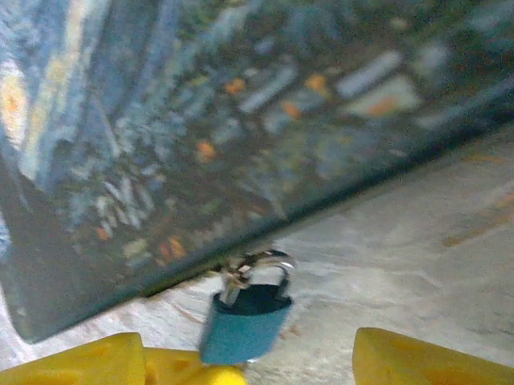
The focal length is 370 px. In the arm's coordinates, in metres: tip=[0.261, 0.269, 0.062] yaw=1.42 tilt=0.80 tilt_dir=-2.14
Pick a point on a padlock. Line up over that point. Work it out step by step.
Padlock: pixel (246, 325)
Spot straight below the gripper: (340, 296)
Gap right in the image ≈ -0.010 m
Gap up in the image ≈ 0.000 m
Image right, in the arm's axes = (cos(yaw), sin(yaw)) = (cos(1.42), sin(1.42)) = (0.150, 0.989)
Image up, in the arm's axes = (-sin(yaw), cos(yaw)) = (-0.989, 0.150)
Move = gap right × image right + gap up × image up = -0.010 × (0.150, 0.989) + 0.000 × (-0.989, 0.150) = (-0.002, -0.010) m
New position = tip + move = (0.261, 0.269) + (-0.002, -0.010) = (0.259, 0.259) m
Distance to move = √((-0.002)² + (-0.010)²) = 0.010 m
Lined up before moving (within 0.02 m)? 0.010 < 0.02, so yes
